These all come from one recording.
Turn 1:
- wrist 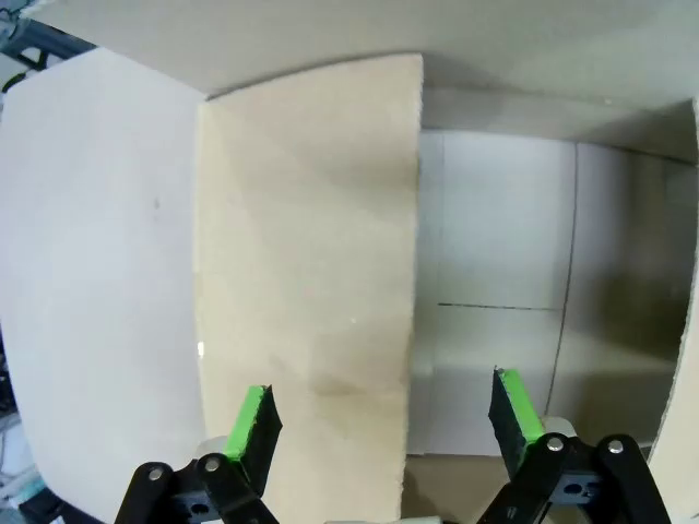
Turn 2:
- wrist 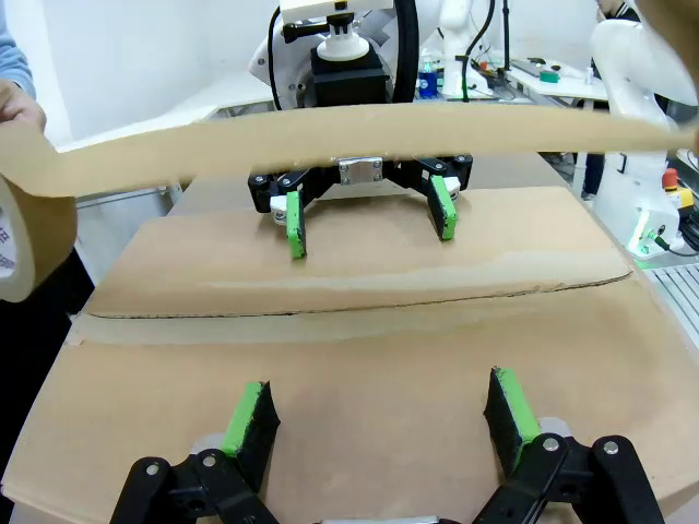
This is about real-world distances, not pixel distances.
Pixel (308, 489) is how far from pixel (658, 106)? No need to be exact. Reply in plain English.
My estimate is 72 cm.
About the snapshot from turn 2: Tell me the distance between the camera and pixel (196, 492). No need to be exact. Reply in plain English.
9 cm from the camera.
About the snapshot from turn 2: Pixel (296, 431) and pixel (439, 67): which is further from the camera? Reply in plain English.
Pixel (439, 67) sits farther back.
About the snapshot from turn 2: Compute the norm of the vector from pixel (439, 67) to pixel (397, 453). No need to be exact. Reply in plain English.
156 cm
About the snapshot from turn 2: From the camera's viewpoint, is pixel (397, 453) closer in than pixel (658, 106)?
yep
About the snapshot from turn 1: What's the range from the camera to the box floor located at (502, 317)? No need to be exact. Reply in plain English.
Its depth is about 27 cm.
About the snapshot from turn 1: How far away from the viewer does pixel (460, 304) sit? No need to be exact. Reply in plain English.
Its depth is about 28 cm.
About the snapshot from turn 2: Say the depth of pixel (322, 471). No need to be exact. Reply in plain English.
Somewhere near 13 cm.
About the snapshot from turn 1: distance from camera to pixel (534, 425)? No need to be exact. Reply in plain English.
Approximately 10 cm.
